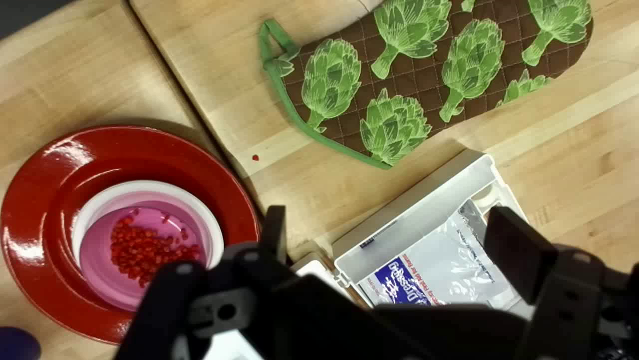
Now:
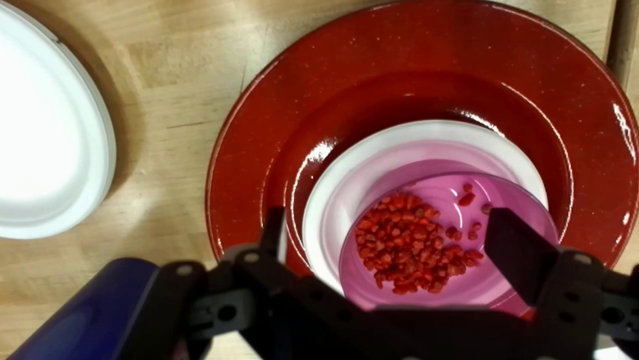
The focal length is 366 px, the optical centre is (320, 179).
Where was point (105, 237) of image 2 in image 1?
out of view
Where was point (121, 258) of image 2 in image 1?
out of view
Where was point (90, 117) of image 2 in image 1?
out of view
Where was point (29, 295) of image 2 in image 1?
out of view
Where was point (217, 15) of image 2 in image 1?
out of view
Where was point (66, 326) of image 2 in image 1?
out of view
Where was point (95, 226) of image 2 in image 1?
out of view
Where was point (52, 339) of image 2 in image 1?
out of view
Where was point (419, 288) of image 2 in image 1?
hidden
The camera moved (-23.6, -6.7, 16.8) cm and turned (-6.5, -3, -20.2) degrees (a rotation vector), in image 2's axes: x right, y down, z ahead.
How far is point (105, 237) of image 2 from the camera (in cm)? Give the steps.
In image 1: out of view, so can't triangulate
Depth ≈ 27.0 cm
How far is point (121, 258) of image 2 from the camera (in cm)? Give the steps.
In image 1: out of view, so can't triangulate
Depth ≈ 27.5 cm
